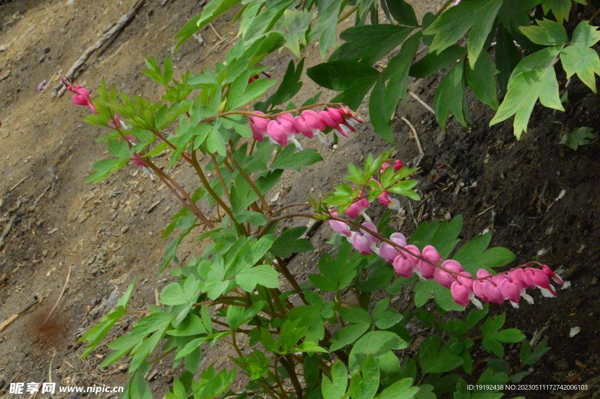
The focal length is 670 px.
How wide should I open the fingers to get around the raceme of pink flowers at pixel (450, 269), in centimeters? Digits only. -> 3.9
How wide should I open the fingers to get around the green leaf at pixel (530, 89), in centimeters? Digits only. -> 6.2
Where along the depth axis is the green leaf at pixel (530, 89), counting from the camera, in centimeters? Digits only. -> 67.0
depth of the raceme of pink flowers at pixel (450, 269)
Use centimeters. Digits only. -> 64.2
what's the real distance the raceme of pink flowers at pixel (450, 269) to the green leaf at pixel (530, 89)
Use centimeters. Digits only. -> 19.8
